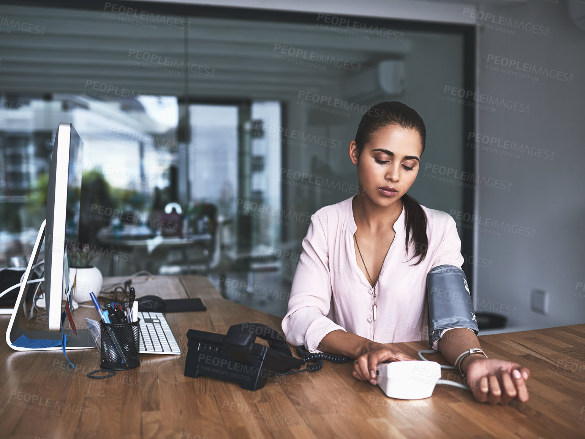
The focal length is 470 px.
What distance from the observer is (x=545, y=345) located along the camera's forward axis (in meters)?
1.31

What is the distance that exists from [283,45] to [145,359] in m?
3.13

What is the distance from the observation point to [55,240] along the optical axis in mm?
1080

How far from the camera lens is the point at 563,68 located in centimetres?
308

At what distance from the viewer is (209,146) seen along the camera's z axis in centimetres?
376

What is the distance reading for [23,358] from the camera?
119 cm

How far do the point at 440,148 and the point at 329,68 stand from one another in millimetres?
1177

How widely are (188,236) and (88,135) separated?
1.11m

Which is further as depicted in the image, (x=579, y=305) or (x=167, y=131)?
(x=167, y=131)

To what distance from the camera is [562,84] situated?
3.08m

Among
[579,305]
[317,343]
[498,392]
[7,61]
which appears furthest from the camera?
[7,61]

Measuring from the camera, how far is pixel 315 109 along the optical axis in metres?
3.88

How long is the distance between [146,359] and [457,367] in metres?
0.75

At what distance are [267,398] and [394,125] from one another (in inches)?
32.3

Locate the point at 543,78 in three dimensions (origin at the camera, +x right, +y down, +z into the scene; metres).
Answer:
(1.70, -0.96, 3.25)

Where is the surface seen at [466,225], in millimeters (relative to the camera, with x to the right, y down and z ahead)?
(1495, 52, 4103)

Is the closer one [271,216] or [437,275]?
[437,275]

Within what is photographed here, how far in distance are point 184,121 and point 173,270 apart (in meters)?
1.20

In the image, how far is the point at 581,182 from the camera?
2920 mm

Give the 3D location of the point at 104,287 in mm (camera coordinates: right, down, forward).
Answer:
(-861, 312, 2138)

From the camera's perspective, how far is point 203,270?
386cm

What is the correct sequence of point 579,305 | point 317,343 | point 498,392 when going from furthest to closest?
point 579,305 → point 317,343 → point 498,392

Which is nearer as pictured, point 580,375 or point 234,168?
point 580,375
